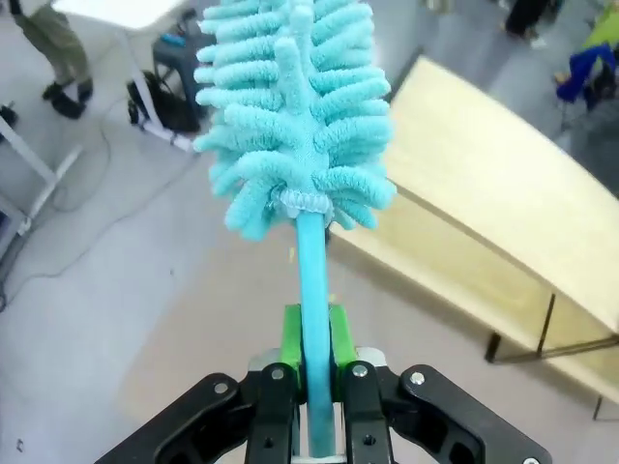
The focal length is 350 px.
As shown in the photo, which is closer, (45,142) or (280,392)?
(280,392)

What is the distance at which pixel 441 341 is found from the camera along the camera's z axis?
2.022ft

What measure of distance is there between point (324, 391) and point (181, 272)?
4.629 feet

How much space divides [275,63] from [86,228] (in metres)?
1.697

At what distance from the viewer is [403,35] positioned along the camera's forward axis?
2050 mm

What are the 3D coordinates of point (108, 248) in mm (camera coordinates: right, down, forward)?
(-908, 52, 1408)

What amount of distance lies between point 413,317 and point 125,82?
81.37 inches

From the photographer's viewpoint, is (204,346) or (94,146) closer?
(204,346)

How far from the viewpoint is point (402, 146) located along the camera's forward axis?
34.0 centimetres

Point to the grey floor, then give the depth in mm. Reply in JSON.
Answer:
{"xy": [57, 339], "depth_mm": 1224}

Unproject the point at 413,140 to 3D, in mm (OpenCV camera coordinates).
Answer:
(107, -100, 344)

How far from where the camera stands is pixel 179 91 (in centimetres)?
172.6

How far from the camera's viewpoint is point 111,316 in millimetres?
1298

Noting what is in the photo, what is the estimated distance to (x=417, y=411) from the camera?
92mm

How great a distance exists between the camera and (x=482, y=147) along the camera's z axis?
35.2 cm

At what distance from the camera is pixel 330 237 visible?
2.175 feet

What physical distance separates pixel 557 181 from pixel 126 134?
1.895m

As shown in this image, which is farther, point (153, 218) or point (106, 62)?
point (106, 62)

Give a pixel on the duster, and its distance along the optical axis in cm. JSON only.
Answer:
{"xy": [294, 116], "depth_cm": 11.2}
